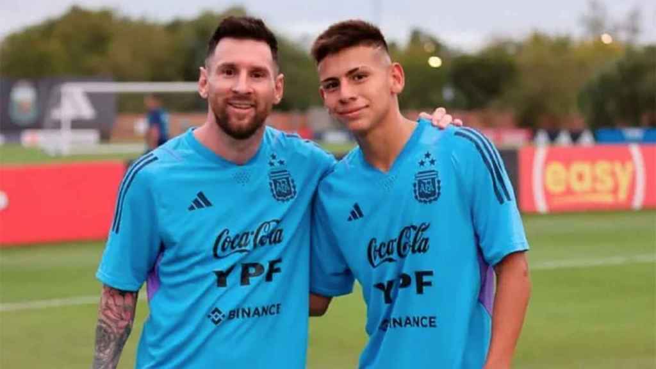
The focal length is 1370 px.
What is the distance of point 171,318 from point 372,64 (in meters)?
1.10

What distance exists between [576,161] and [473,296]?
1963 cm

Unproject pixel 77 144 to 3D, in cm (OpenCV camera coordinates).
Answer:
(-1019, -163, 5566)

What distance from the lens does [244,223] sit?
15.3 ft

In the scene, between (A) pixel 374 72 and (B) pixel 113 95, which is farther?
(B) pixel 113 95

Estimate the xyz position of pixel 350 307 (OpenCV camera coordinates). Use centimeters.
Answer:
(21, 116, 1289)

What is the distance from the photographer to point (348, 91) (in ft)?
14.9

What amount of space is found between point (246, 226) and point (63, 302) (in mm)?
9056

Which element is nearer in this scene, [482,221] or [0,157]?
[482,221]

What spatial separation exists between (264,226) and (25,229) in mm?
14257

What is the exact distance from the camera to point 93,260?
1675 centimetres

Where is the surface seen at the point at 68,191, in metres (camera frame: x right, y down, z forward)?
(-3.55, 0.10, 18.72)

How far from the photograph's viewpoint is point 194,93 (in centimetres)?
6397

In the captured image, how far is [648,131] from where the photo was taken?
4381cm

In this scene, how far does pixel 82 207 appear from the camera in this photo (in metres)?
19.0

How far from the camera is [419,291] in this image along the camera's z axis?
4477mm

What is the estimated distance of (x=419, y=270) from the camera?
4.47 metres

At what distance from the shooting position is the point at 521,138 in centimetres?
6381

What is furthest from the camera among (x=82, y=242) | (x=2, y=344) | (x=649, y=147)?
(x=649, y=147)

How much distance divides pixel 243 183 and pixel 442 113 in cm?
76

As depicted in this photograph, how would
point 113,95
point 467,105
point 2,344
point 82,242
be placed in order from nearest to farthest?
1. point 2,344
2. point 82,242
3. point 113,95
4. point 467,105

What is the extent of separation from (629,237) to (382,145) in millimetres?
15139
